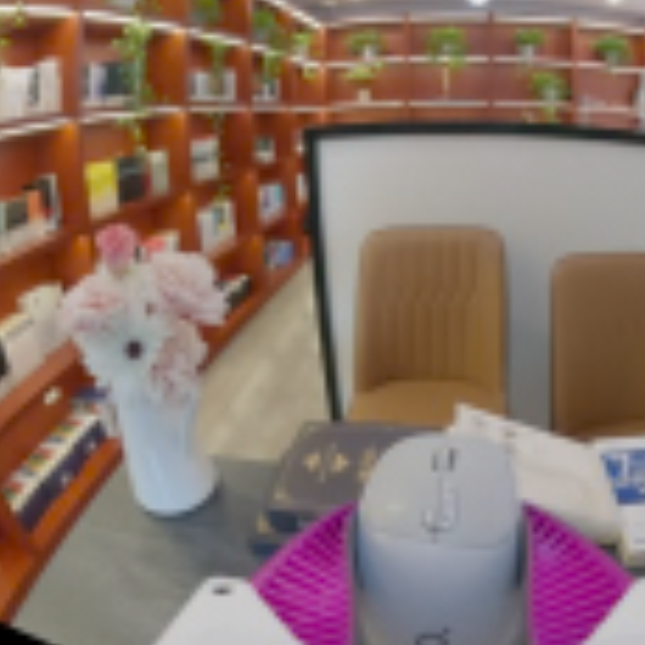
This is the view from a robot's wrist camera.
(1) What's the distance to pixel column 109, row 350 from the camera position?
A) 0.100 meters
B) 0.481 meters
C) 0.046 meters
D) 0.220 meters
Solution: B) 0.481 meters
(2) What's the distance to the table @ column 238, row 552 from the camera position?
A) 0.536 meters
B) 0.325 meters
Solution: A) 0.536 meters
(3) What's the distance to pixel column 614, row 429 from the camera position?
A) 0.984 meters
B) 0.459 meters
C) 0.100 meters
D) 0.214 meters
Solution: A) 0.984 meters
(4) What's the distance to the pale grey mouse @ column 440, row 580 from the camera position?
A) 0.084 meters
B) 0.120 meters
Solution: B) 0.120 meters
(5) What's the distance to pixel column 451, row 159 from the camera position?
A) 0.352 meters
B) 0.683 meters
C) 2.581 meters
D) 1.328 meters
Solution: D) 1.328 meters
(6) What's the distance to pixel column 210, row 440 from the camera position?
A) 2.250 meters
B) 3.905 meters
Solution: A) 2.250 meters
